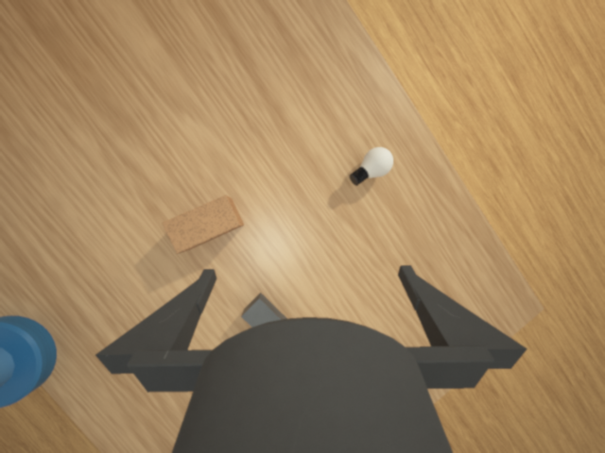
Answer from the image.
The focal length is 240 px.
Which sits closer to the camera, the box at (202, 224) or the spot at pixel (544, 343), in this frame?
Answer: The box at (202, 224).
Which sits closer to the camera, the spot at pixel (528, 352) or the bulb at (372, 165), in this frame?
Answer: The bulb at (372, 165).
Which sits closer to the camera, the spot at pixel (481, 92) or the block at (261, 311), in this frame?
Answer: The block at (261, 311).
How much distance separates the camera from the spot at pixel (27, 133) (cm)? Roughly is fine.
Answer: 26 centimetres.
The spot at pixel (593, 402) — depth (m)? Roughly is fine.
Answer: 1.22 metres.
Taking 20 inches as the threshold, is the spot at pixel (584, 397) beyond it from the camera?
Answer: Yes.
